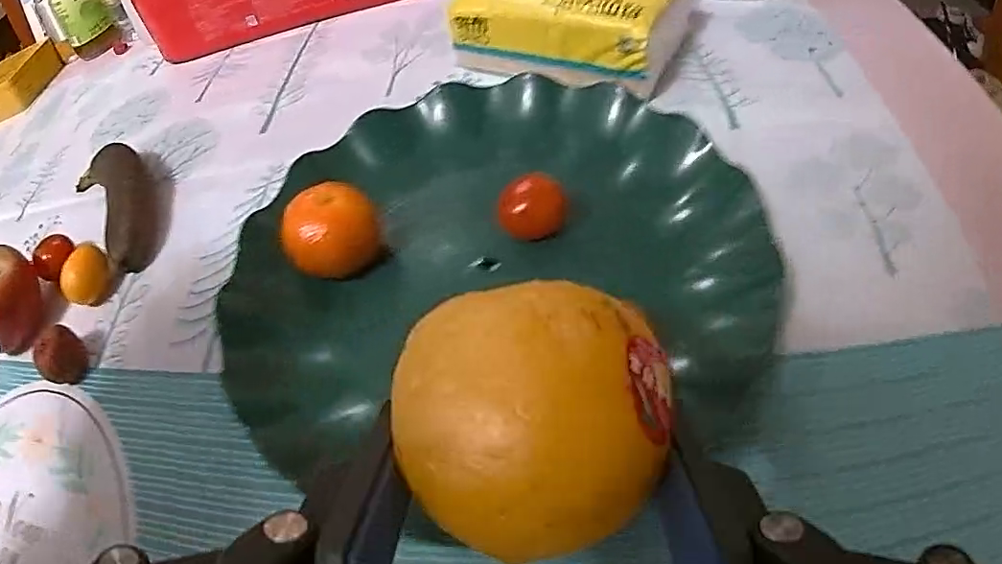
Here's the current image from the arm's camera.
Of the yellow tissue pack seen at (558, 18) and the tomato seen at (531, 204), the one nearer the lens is the tomato.
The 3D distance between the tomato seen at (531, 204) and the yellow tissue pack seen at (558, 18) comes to 13.3 centimetres.
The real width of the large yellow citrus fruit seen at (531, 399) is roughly 4.8 centimetres.
